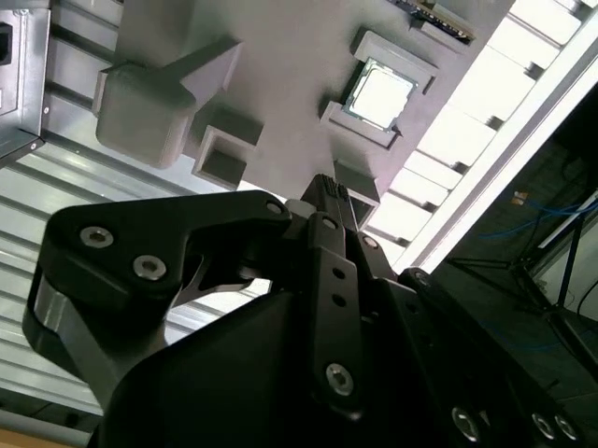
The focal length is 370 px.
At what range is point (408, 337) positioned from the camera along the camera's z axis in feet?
0.27

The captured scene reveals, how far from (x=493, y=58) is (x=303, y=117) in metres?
0.13

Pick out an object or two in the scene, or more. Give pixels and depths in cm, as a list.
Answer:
- cpu [380,95]: 24.1 cm

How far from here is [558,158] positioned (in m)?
1.15

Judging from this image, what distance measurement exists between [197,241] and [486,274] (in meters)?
1.39

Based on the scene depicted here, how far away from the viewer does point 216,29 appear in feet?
0.78

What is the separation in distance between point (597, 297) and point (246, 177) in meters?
1.47

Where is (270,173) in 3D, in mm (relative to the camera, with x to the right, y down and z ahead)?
(-22, -38, 289)

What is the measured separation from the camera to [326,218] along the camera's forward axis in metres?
0.12

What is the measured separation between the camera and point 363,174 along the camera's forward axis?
28.6cm

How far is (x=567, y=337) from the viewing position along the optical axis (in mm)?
988

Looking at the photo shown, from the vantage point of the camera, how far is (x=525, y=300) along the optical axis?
114.1 centimetres

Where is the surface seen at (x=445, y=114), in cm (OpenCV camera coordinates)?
(10.6, -7.8, 26.5)

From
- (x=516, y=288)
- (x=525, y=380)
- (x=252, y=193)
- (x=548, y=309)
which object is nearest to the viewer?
(x=525, y=380)

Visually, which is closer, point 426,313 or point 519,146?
point 426,313

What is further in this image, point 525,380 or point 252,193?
point 252,193

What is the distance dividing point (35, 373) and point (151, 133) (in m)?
0.47

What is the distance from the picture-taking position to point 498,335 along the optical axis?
5.054 ft
